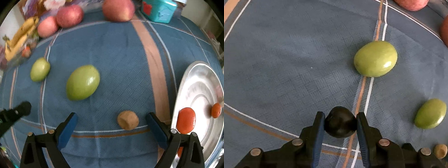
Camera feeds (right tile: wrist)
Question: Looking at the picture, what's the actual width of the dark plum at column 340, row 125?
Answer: A gripper closing on the dark plum at column 340, row 125 needs an opening of about 28 mm.

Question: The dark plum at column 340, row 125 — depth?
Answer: From the lens, the dark plum at column 340, row 125 is about 109 mm away.

